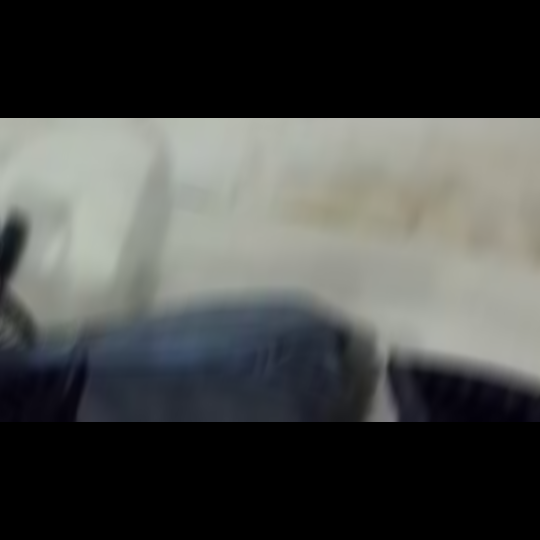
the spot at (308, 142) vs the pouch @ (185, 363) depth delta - 12 cm
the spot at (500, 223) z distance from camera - 40 cm
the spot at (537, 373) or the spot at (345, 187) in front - the spot at (537, 373)
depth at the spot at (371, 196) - 42 cm
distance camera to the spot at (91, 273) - 48 cm
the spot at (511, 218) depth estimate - 39 cm
